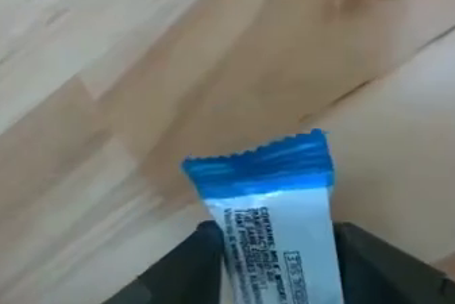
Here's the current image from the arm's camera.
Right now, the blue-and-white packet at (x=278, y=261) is 15mm from the gripper tips.
